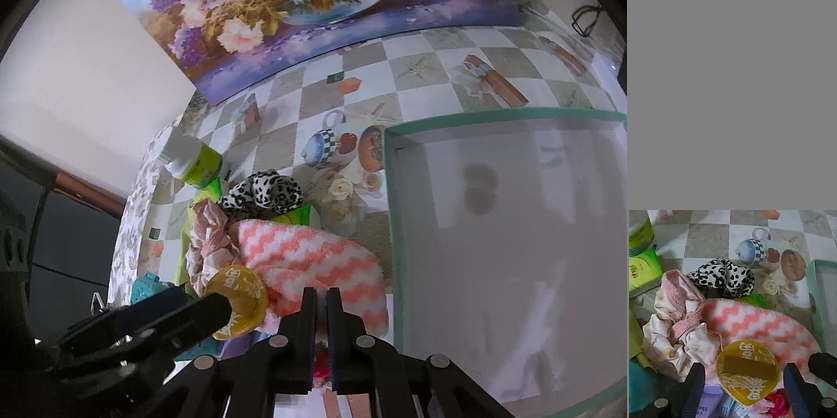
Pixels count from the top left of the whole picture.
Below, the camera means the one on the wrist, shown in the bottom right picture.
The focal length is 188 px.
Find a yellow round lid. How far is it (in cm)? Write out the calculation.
Position in the image: (748, 372)
Edges: (724, 347), (769, 393)
Size in the image = √((769 − 724)² + (393 − 347)²) = 64 px
Real size ≈ 5.0 cm
Distance from the camera = focal length × real size / size in the image = 188 × 5.0 / 64 = 14.7 cm
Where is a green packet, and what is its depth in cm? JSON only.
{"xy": [636, 273], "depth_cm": 19.6}
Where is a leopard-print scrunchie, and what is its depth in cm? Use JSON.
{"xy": [725, 277], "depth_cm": 19.1}
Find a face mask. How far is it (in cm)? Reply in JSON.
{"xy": [731, 410], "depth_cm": 17.5}
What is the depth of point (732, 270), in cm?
19.4
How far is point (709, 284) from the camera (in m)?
0.187
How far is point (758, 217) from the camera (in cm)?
27.6
